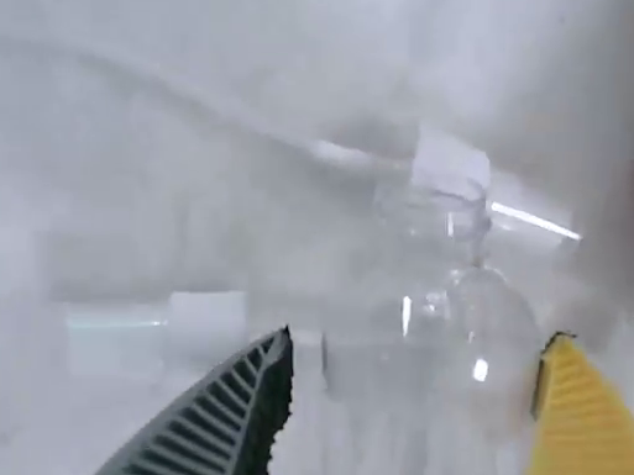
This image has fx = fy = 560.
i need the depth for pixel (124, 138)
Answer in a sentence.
In this image, the depth of pixel (124, 138) is roughly 5.0in.
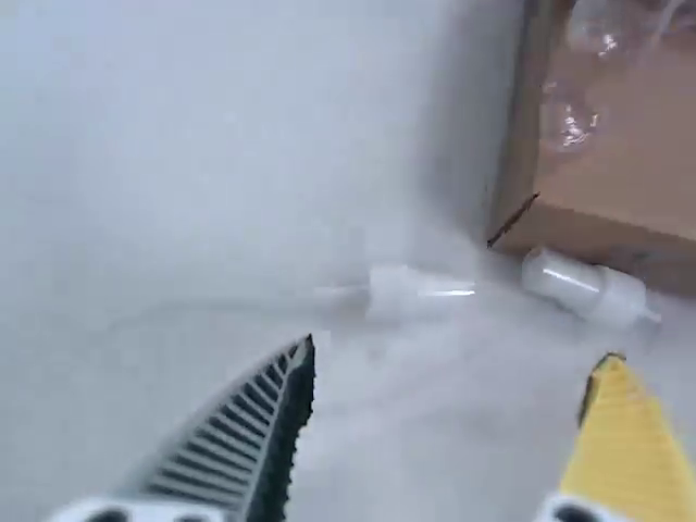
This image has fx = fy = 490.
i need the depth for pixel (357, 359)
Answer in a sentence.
In this image, the depth of pixel (357, 359) is roughly 7.6in.
